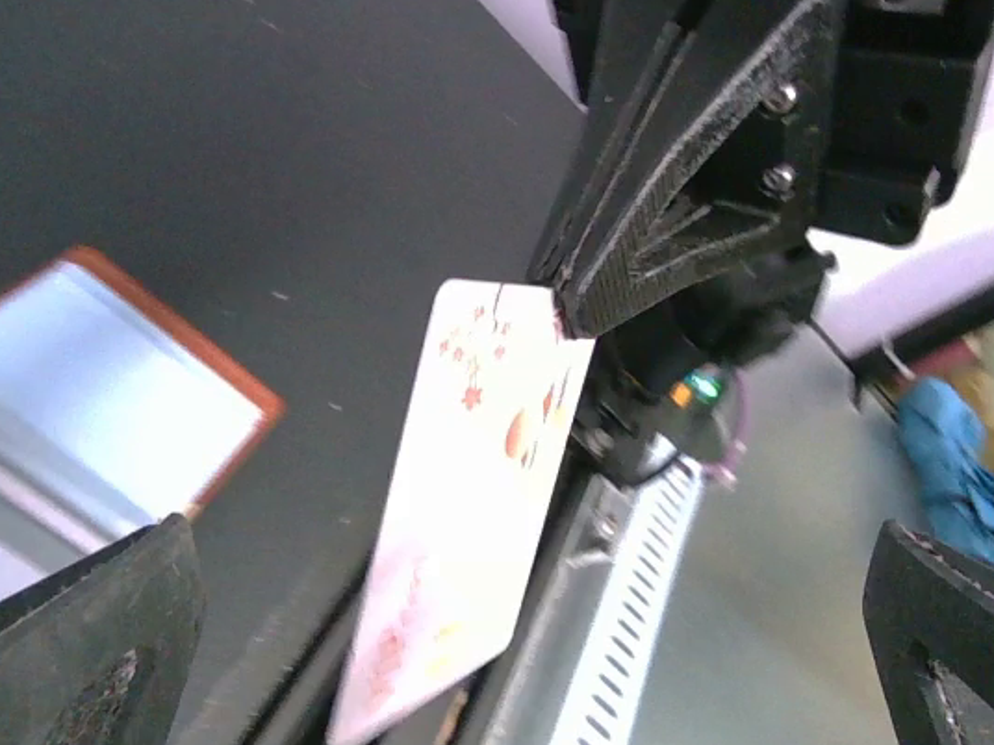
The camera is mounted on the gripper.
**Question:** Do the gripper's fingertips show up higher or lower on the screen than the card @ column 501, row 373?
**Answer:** In the image, the gripper's fingertips appear lower than the card @ column 501, row 373.

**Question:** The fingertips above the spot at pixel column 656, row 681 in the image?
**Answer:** Yes.

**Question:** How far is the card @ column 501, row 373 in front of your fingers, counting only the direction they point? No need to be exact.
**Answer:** 4 cm from the fingertips.

